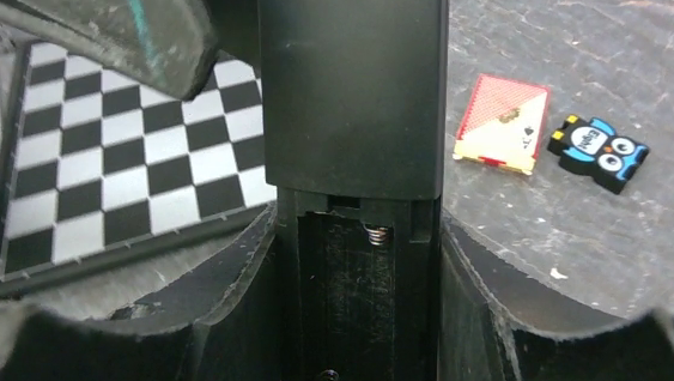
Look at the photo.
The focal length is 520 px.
* **the spot at [342, 139] distance from lens:** 10 cm
* **Euclidean the spot at [18, 158]–the spot at [278, 131]:** 43 cm
* **the spot at [551, 164] range from camera:** 43 cm
